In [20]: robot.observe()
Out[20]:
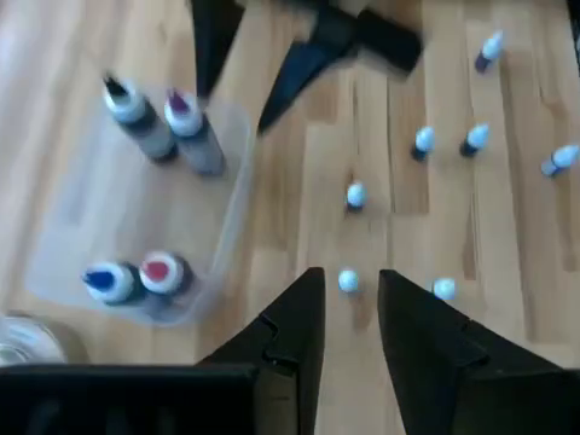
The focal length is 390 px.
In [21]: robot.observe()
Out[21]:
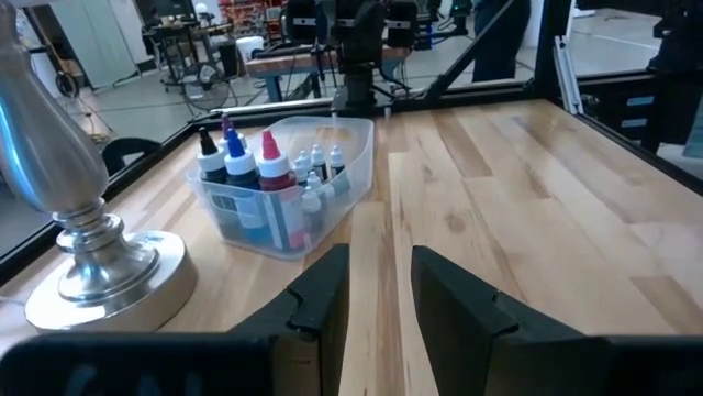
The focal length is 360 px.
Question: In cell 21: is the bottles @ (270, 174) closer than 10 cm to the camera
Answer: Nope

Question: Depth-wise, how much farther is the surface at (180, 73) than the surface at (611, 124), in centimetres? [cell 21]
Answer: 349.4 cm

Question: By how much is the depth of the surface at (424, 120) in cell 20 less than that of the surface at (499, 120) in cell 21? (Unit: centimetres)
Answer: 14.7 cm

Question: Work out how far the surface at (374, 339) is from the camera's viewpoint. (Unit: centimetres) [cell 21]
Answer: 25.5 cm

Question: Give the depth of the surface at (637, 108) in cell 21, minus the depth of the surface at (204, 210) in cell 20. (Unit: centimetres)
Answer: 30.3 cm

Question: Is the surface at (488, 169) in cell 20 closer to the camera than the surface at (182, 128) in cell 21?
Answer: Yep

